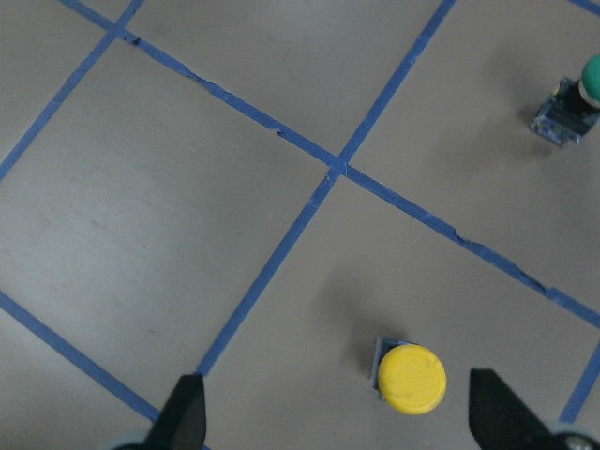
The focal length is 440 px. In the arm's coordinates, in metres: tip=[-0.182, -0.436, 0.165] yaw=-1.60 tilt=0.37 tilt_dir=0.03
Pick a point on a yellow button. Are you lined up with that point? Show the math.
Yellow button: at (411, 372)
Spot straight below the gripper: (326, 362)
Offset right in the image ≈ 0.048 m
Offset up in the image ≈ -0.004 m
Image right, in the arm's axes = (cos(yaw), sin(yaw)) = (cos(-1.60), sin(-1.60)) = (-0.029, -1.000)
Image up, in the arm's axes = (-sin(yaw), cos(yaw)) = (1.000, -0.029)
Move = offset right × image right + offset up × image up = 0.048 × (-0.029, -1.000) + (-0.004) × (1.000, -0.029) = (-0.005, -0.048) m
New position = tip + move = (-0.182, -0.436) + (-0.005, -0.048) = (-0.187, -0.484) m
Distance to move = √((-0.005)² + (-0.048)²) = 0.048 m
Lined up (within 0.02 m)? 0.048 ≥ 0.02, so no
